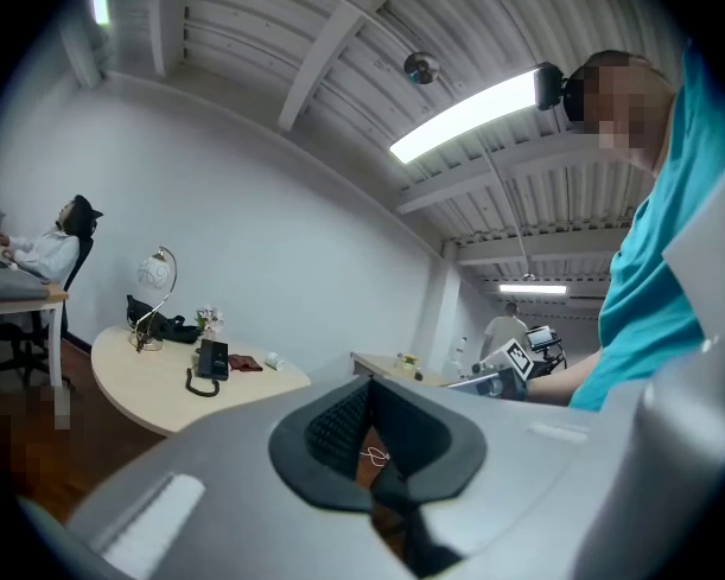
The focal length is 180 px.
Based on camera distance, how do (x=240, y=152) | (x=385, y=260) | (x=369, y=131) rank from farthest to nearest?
(x=385, y=260) > (x=369, y=131) > (x=240, y=152)

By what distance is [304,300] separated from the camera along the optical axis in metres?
1.71

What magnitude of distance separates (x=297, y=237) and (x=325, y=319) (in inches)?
34.50

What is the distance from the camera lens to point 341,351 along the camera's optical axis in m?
1.96

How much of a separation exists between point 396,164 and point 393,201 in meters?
0.48

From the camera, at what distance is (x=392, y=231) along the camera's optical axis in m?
2.37

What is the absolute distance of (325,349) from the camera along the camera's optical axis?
1.85 meters

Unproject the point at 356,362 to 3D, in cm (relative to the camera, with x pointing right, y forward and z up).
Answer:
(-6.9, 198.2, -83.7)

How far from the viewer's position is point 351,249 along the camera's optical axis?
78.72 inches

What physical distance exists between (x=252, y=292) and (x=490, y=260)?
131.57 inches

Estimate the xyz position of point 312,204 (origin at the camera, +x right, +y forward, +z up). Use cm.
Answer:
(-51.1, 170.5, 87.8)

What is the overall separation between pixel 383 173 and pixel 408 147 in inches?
43.33

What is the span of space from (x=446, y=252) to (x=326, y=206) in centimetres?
222.1

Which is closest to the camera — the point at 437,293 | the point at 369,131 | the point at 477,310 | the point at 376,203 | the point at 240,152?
the point at 240,152

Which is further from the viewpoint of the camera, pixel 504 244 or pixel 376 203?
pixel 504 244

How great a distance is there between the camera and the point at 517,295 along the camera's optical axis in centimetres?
415.2

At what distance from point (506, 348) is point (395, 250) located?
225.4 cm

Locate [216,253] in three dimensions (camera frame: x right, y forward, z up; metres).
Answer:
(-1.208, 1.234, 0.305)

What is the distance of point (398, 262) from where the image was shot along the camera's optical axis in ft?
8.03

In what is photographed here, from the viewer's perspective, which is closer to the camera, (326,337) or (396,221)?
(326,337)

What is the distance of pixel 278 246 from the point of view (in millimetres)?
1537

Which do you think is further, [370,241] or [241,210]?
[370,241]

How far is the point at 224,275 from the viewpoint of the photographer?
1283 millimetres
